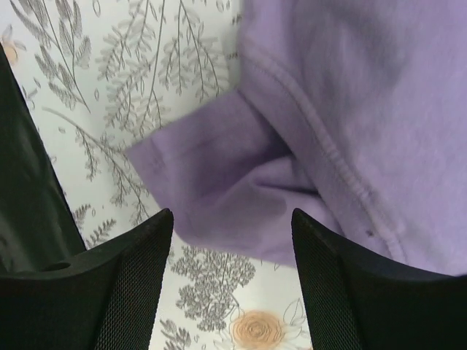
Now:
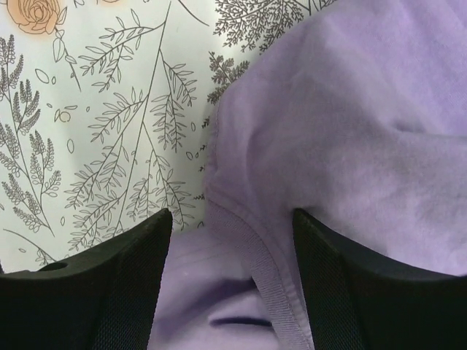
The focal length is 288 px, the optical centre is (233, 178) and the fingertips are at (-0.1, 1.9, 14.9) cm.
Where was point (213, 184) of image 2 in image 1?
[248, 39]
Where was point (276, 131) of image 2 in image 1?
out of view
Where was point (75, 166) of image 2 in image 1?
[103, 31]
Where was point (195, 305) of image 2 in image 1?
[238, 166]
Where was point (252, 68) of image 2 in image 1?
out of view
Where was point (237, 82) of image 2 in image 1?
out of view
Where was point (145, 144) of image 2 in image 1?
out of view
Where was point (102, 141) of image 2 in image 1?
[128, 0]
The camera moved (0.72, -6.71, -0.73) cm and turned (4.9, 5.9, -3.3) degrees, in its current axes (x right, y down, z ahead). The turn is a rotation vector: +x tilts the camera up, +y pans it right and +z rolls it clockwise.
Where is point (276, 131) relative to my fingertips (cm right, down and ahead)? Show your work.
Match in image 1: out of view, so can't triangulate
Estimated depth: about 13.8 cm
Right of the camera = (x - centre x) * depth / focal length = (276 - 233) * 13.8 / 288 = 2.1 cm
Down from the camera = (y - centre y) * depth / focal length = (131 - 178) * 13.8 / 288 = -2.3 cm
From the fingertips = (right, down, depth) - fingertips = (2.1, -2.3, 13.8) - (-0.1, 1.9, 14.9) = (2.2, -4.2, -1.1) cm
Would the fingertips close on that exact spot? no
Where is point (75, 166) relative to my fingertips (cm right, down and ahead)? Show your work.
Match in image 1: (103, 31)
Lens distortion: small
With the camera's turn undone = (103, 31) rotated by (-4.9, -5.9, 3.3) degrees = (80, 46)
Parallax in y = 46 - 166 = -120 px
Pixels from centre = 46 - 178 = -132 px
Depth = (focal length * move down - pixels from centre * move ahead) / parallax = (288 * (-6.71) - (-132) * (-0.73)) / (-120) = (-1932.48 - 96.36) / (-120) = -2028.84 / (-120) = 16.9 cm
Right of the camera = (x - centre x) * depth / focal length = (75 - 233) * 16.9 / 288 = -9.3 cm
Down from the camera = (y - centre y) * depth / focal length = (166 - 178) * 16.9 / 288 = -0.7 cm
From the fingertips = (right, down, depth) - fingertips = (-9.3, -0.7, 16.9) - (-0.1, 1.9, 14.9) = (-9.2, -2.6, 2.0) cm
Would the fingertips close on that exact spot? no
